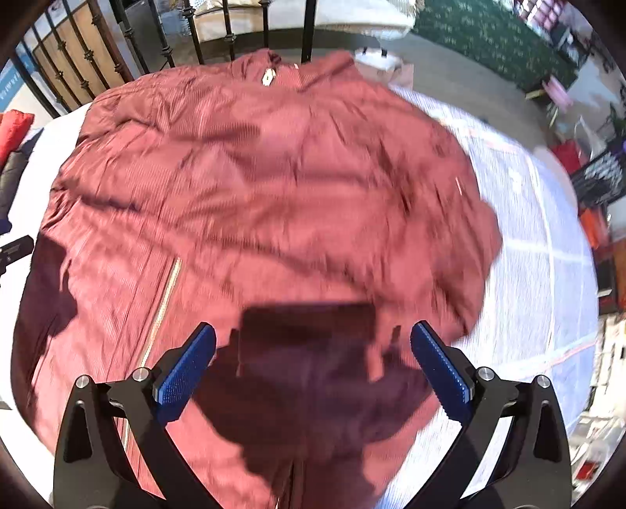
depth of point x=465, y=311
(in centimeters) around 17.2 cm
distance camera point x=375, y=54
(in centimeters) around 76.4 cm
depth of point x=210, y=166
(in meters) around 0.207 m
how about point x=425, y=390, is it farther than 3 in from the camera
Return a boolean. true
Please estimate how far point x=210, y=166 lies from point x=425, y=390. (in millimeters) around 284 mm
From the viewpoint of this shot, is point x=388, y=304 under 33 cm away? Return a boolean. true
